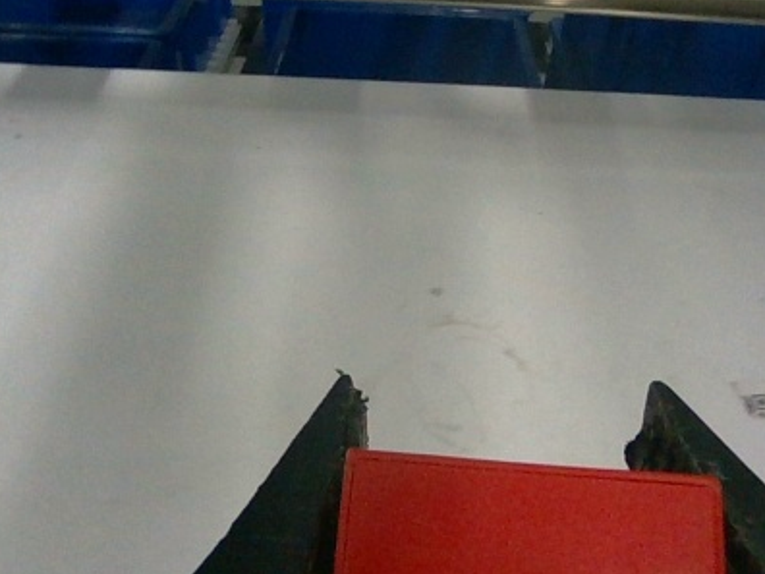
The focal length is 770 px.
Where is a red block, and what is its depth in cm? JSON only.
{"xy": [478, 571], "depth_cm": 6.6}
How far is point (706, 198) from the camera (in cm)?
46.5
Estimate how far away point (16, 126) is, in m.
0.467
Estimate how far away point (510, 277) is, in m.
0.411
